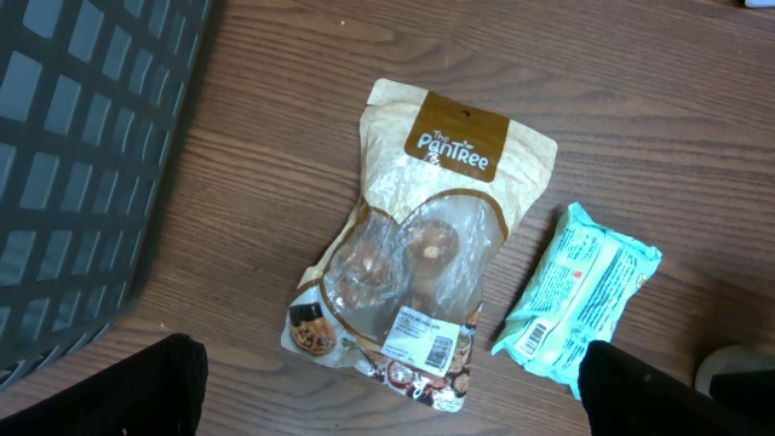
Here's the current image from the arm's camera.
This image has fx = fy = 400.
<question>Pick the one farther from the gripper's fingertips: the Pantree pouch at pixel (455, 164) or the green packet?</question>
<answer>green packet</answer>
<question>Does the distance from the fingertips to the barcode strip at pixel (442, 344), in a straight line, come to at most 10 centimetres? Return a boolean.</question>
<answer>false</answer>
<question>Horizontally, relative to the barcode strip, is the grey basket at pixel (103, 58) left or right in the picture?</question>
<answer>left</answer>
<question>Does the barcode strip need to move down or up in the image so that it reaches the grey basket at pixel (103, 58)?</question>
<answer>up</answer>
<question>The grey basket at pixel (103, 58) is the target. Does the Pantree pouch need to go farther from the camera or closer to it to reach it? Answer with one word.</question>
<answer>closer</answer>
